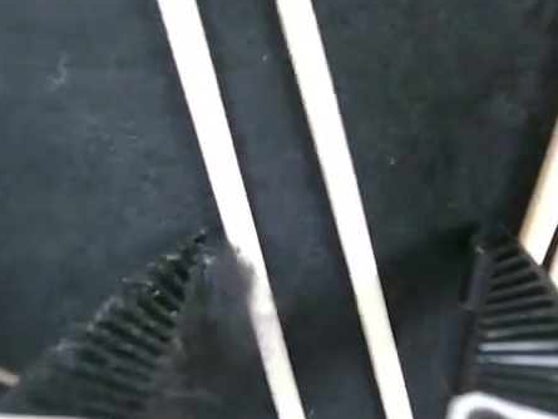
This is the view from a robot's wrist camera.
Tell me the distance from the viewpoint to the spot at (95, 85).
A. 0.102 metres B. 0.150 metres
A. 0.102 metres

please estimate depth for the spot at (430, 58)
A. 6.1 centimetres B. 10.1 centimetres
B. 10.1 centimetres

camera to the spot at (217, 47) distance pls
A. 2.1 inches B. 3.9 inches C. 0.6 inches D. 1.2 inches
B. 3.9 inches

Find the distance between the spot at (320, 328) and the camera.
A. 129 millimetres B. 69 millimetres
A. 129 millimetres

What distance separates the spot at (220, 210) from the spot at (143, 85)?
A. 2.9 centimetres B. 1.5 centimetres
A. 2.9 centimetres

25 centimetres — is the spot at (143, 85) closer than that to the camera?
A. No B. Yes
B. Yes

